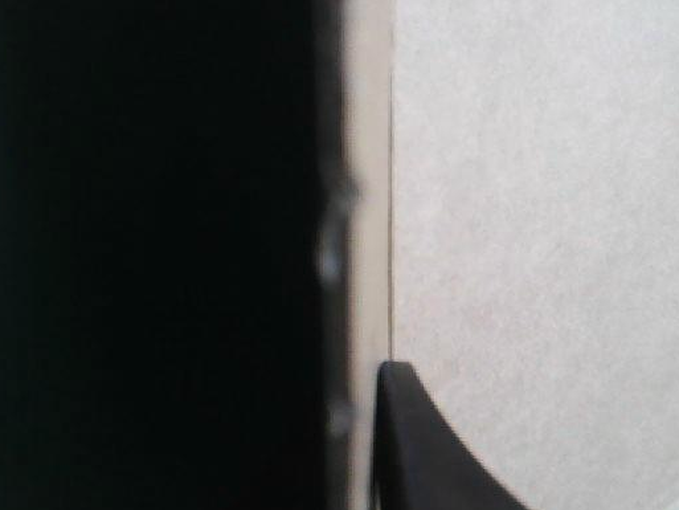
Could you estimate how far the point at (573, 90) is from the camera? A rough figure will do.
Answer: approx. 15 cm
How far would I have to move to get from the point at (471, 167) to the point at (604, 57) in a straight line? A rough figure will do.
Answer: approx. 5 cm
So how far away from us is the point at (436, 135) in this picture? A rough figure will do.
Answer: approx. 13 cm
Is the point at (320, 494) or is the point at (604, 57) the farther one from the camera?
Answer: the point at (604, 57)
